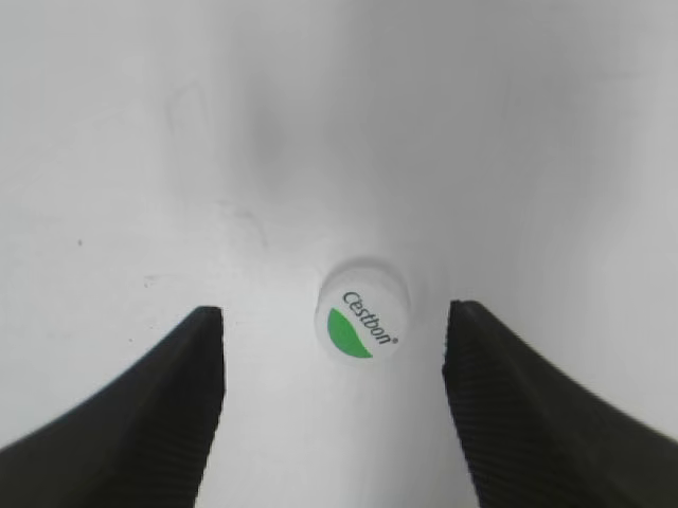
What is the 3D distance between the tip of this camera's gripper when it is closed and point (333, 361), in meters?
0.072

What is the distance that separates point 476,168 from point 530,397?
99 mm

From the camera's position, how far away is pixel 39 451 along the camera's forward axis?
0.221 feet

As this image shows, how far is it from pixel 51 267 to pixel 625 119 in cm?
19.6

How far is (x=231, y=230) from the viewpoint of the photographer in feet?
0.582

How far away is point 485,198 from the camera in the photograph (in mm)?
169

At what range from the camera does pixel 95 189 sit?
176 millimetres

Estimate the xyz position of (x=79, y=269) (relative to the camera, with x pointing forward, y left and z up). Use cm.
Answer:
(18.5, 9.2, -1.2)

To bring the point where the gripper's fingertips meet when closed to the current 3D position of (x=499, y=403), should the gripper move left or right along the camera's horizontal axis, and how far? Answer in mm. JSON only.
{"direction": "right", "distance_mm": 28}

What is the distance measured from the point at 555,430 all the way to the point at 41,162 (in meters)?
0.172

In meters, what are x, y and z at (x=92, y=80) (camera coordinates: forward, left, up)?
(0.165, 0.078, 0.049)

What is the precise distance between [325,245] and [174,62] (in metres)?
0.075

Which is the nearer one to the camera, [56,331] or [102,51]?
[102,51]

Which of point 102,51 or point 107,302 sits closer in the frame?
point 102,51

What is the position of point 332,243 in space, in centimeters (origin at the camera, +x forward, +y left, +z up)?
(17.7, 0.3, -0.3)

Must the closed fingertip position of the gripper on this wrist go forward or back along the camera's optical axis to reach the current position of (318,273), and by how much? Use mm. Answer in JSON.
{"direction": "forward", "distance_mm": 59}

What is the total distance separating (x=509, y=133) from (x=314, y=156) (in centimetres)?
6.2

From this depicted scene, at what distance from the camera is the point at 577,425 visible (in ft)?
0.236

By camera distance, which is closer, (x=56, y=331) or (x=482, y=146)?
(x=482, y=146)

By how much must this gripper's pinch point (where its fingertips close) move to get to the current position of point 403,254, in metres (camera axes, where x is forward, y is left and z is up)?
(0.055, -0.022, 0.019)

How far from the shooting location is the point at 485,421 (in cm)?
9.6

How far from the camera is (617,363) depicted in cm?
18.4

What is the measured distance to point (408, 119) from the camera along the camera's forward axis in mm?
163

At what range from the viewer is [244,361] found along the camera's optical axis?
192 mm
